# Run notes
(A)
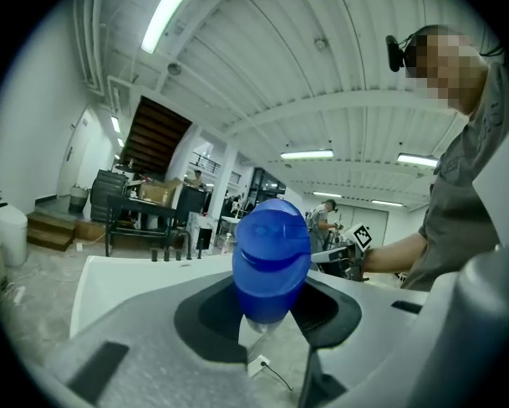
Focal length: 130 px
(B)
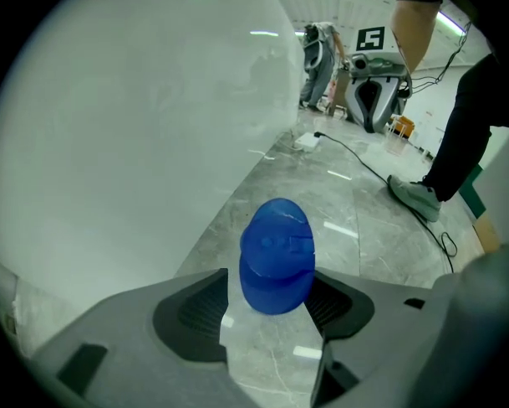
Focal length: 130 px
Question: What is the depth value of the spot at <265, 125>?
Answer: 0.42 m

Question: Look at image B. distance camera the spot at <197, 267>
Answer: 0.21 m

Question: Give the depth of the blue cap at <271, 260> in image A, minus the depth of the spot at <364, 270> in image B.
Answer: -0.13 m

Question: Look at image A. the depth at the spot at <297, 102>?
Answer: 1.56 m

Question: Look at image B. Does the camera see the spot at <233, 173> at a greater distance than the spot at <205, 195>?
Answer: Yes

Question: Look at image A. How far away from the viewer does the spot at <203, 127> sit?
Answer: 2.55 m

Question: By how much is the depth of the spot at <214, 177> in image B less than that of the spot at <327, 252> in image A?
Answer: 0.05 m

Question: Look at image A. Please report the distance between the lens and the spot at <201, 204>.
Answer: 2.93 m

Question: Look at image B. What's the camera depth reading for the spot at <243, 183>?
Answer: 0.37 m

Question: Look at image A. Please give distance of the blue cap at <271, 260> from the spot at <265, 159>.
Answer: 4.36 m

